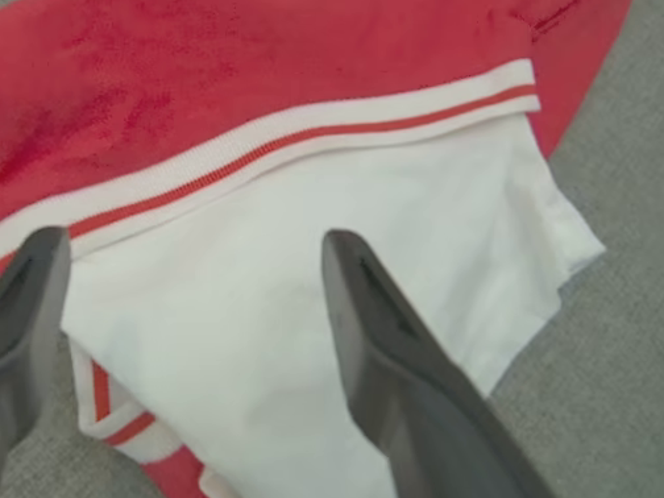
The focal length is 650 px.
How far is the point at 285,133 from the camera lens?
180mm

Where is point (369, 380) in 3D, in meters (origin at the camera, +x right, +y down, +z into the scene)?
(0.005, 0.017, 0.089)

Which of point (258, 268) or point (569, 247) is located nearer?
point (258, 268)

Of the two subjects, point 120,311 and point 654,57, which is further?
point 654,57

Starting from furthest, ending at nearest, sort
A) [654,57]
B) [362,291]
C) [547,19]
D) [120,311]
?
[654,57], [547,19], [120,311], [362,291]

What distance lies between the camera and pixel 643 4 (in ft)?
0.90

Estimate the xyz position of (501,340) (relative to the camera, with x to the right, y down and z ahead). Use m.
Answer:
(0.045, 0.025, 0.194)

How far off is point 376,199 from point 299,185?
0.82 inches

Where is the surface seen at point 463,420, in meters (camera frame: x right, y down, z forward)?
(0.014, 0.019, 0.078)

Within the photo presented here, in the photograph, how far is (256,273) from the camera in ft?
0.53

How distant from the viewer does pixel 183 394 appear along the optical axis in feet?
0.47

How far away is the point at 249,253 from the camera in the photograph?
162mm

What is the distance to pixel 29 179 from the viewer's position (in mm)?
153

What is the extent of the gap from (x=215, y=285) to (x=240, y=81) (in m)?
0.06

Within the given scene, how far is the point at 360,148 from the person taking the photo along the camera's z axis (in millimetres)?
186

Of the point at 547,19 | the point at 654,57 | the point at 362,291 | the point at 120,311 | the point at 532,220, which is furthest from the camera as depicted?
the point at 654,57

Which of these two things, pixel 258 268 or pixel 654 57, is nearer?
pixel 258 268

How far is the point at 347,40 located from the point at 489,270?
79 millimetres

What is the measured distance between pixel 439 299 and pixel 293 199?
4.6 cm

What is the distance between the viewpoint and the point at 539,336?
0.21 meters

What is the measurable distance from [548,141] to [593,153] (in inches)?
1.01

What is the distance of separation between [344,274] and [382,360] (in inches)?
0.68

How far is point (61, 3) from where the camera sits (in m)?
0.16
